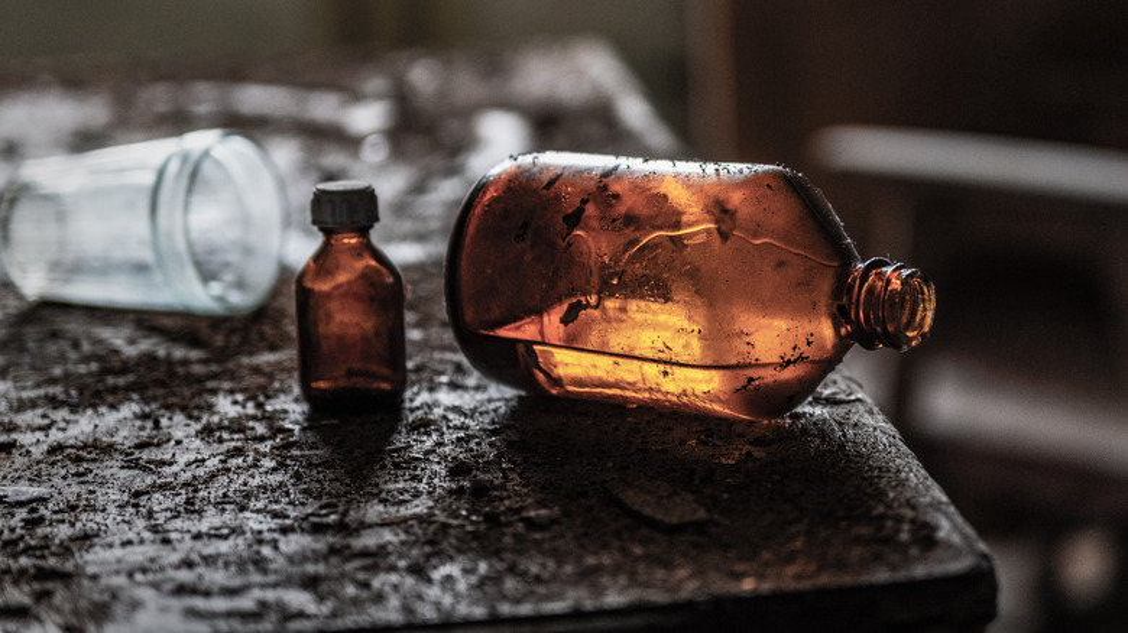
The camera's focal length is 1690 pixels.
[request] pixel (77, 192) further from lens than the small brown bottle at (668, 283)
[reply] yes
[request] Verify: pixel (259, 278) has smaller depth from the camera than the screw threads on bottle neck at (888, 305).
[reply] no
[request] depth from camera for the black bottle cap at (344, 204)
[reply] 56.2 centimetres
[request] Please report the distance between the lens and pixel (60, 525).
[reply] 51.4 centimetres
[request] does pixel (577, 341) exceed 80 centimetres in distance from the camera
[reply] no
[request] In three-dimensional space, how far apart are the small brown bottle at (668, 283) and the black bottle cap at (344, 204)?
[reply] 11.5 centimetres
